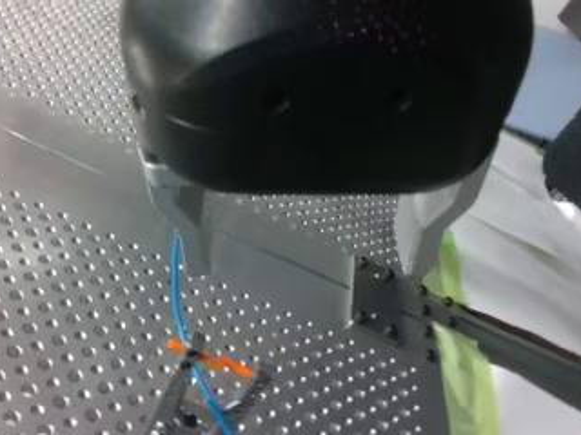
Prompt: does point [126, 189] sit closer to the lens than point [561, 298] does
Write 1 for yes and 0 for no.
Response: 1

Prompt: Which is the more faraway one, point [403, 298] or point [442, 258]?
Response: It would be point [442, 258].

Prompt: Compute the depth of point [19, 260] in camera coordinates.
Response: It's about 0.386 m away.

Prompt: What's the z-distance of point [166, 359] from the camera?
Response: That's 0.378 m.

